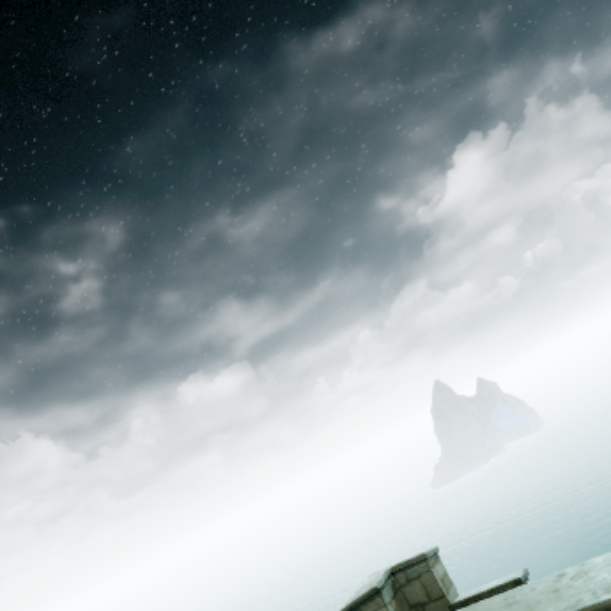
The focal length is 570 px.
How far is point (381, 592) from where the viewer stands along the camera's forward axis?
7.23m

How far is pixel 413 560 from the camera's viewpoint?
7.69m

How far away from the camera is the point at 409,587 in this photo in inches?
302

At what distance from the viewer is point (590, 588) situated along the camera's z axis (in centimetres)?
403

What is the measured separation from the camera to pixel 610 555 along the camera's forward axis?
430 centimetres

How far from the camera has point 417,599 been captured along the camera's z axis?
25.0ft
